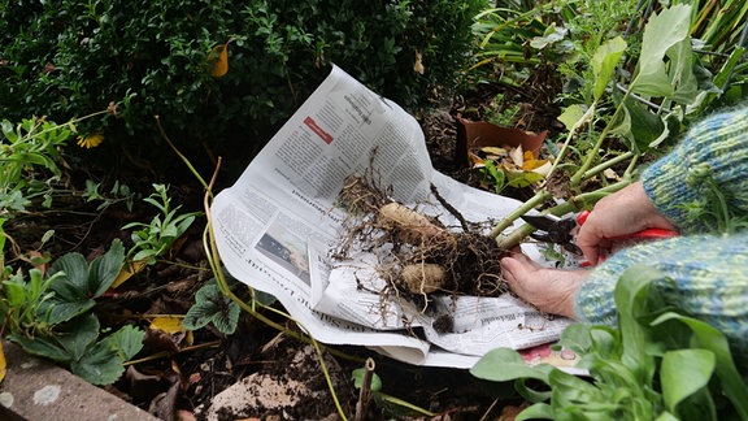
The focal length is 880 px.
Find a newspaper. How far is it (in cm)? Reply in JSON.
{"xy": [311, 225], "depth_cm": 111.3}
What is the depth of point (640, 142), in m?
1.053
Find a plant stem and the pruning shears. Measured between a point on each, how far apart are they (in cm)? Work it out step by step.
Plant stem: at (562, 211), depth ~ 109.2 cm
Pruning shears: at (573, 225), depth ~ 109.9 cm
Offset in the image plane ~ 2.3 cm
Depth offset = 109.9 - 109.2 = 0.7 cm
Distance = sqrt(offset in the image plane**2 + depth offset**2) = sqrt(2.3**2 + 0.7**2) = 2.4 cm
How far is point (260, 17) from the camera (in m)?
1.036
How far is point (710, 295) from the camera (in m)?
0.721
